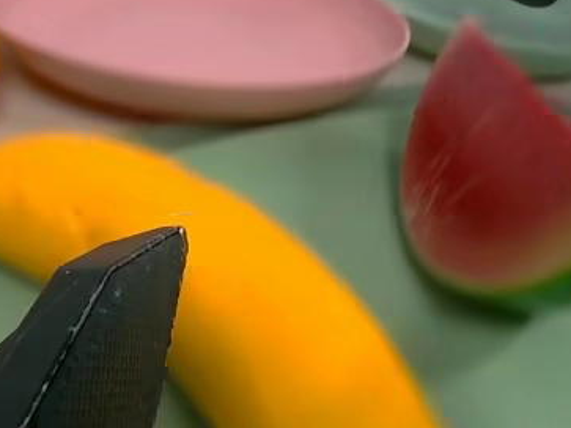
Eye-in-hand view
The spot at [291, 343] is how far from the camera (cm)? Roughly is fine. 12
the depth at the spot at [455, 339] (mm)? 170
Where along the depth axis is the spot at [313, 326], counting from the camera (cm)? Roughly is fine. 12
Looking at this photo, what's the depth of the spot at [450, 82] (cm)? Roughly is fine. 21
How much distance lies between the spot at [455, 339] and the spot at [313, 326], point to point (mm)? 65
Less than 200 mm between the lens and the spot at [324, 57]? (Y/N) N
